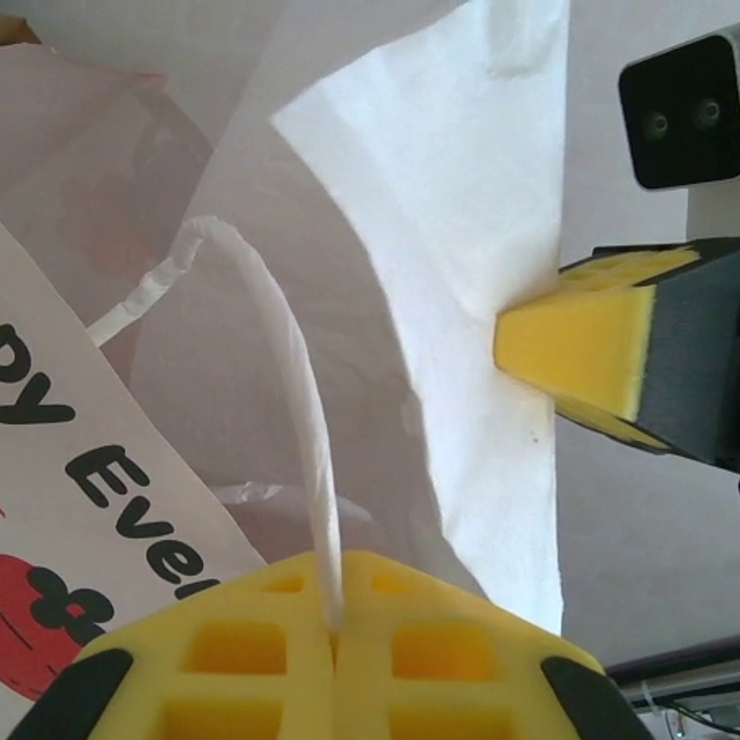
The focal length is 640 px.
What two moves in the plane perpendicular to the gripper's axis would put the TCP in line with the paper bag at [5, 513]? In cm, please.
8.2 left, 3.1 down
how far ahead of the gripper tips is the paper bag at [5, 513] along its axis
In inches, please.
2.0
